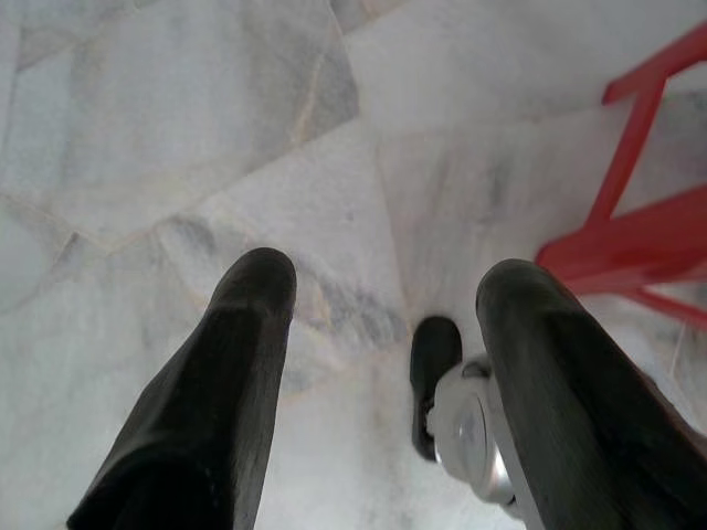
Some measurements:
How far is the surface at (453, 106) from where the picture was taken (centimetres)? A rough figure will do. 67 centimetres or so.
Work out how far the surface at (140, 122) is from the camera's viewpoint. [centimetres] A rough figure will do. The surface at (140, 122) sits about 70 centimetres away.
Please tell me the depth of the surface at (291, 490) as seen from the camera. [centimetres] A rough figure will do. Somewhere near 63 centimetres.
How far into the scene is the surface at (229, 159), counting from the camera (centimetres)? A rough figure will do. The camera is 68 centimetres from the surface at (229, 159).
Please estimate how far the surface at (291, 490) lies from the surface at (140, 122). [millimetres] About 599 millimetres.
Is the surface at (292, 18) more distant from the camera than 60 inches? No.
